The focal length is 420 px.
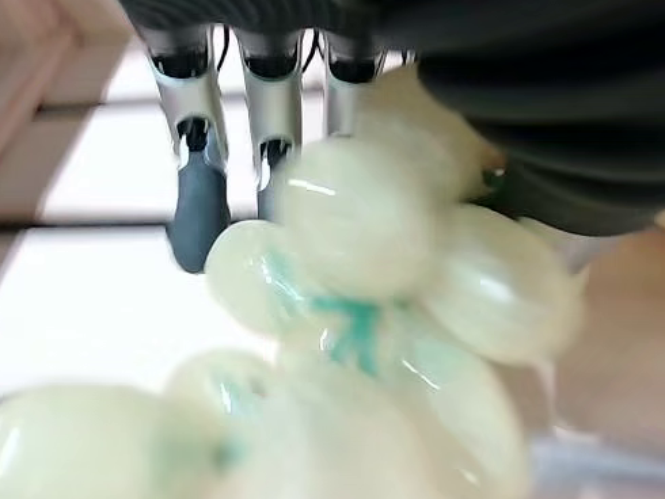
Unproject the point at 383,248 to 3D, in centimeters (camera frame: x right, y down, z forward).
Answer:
(0.9, 0.0, 7.9)

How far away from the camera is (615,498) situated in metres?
0.096

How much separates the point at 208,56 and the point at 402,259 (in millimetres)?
71

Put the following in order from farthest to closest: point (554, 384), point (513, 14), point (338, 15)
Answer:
point (554, 384) > point (338, 15) > point (513, 14)

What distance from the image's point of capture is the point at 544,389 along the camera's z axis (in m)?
0.106

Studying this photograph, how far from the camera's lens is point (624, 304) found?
12.0 cm

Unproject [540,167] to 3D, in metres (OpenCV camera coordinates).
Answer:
(0.032, -0.012, 0.067)

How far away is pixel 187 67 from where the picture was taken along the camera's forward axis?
0.102m

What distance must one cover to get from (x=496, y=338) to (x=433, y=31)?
0.052 metres

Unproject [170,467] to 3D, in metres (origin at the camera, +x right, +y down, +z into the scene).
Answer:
(-0.034, 0.046, 0.087)

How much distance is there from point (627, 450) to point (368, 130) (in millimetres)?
94

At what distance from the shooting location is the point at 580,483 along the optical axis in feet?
0.319

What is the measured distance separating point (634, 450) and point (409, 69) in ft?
0.325

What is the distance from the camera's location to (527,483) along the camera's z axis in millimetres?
89

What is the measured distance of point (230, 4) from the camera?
0.230ft

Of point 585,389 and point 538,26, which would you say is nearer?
point 538,26

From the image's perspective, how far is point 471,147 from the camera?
77mm

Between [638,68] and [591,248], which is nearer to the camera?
[638,68]

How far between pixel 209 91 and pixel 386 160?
0.058m

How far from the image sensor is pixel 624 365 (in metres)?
0.111

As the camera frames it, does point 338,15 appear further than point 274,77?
No

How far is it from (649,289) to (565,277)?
64 mm

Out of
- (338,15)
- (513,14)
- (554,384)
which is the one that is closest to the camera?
(513,14)
